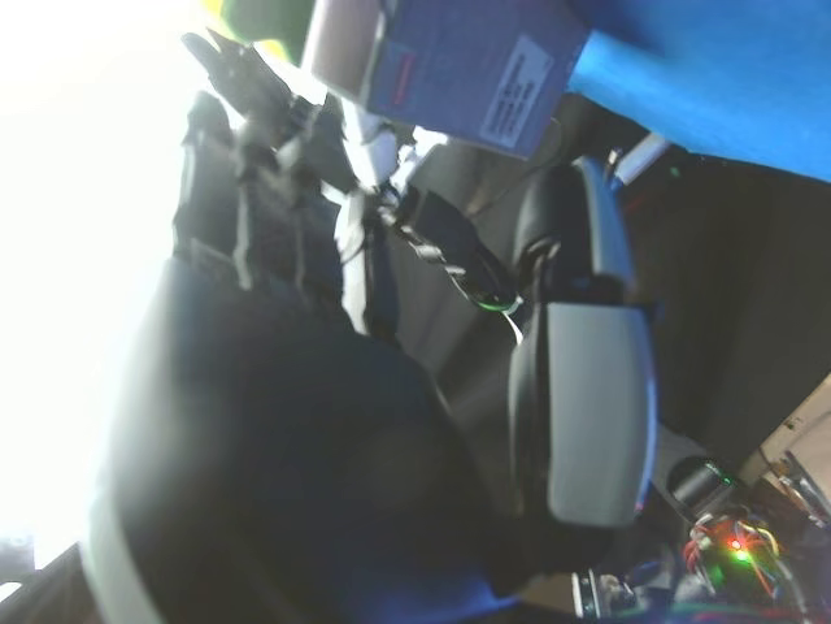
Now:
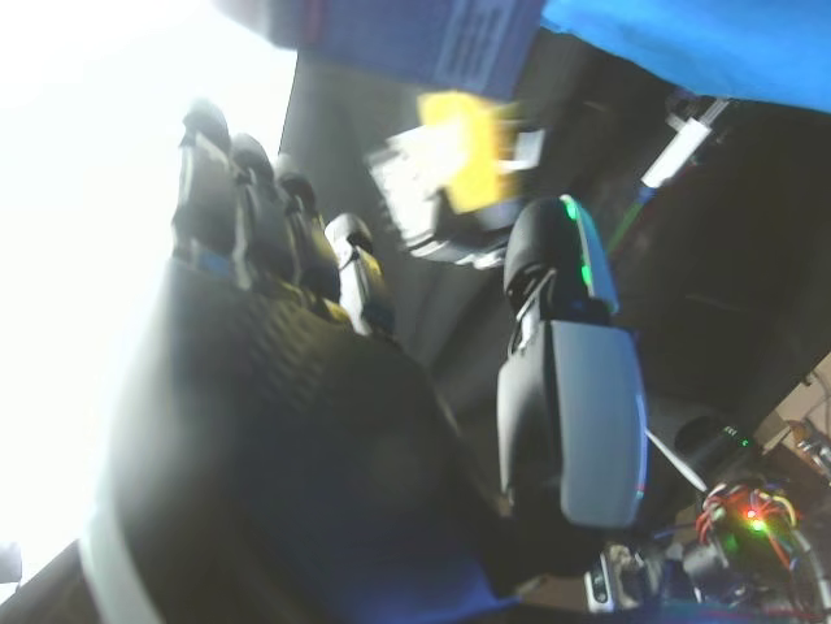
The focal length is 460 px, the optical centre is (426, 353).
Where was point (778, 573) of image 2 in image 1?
[762, 601]
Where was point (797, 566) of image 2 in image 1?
[780, 593]
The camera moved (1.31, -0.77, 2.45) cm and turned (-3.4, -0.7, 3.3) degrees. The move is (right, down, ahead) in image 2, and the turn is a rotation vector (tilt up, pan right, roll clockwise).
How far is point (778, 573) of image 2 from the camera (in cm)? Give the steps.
Same point in image 1: (762, 601)
Lens distortion: too large to triangulate
Estimated depth: about 39.6 cm
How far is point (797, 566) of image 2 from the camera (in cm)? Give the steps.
Same point in image 1: (780, 593)
Lens distortion: too large to triangulate
Estimated depth: about 38.8 cm
